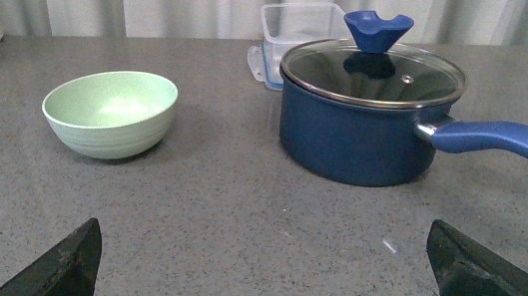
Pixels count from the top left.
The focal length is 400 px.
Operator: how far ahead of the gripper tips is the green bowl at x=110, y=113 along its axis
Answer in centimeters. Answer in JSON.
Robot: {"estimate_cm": 34.0}
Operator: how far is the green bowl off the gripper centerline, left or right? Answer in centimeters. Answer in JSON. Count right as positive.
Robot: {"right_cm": -14.1}
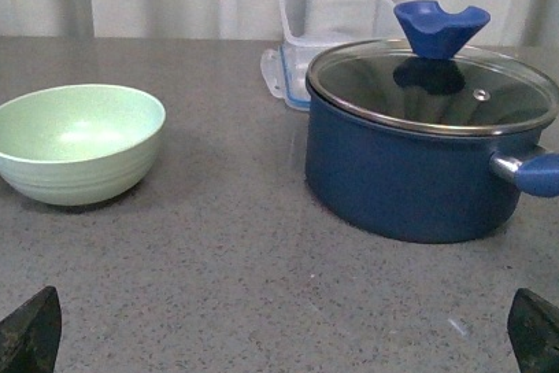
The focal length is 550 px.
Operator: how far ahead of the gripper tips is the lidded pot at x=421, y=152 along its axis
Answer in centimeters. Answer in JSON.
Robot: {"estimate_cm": 21.5}
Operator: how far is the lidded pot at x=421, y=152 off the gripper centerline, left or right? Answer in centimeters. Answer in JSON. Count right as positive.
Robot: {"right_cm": 10.6}
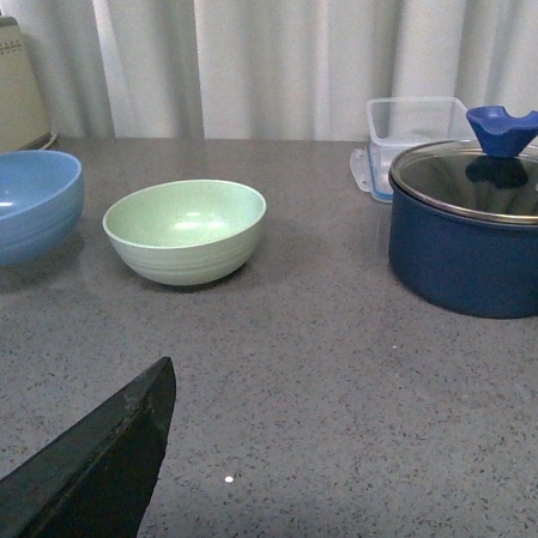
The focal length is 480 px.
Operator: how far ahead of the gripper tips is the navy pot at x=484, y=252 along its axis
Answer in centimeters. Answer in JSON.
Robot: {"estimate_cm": 21.6}
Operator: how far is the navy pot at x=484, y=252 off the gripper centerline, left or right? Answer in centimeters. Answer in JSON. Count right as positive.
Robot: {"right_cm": 10.4}
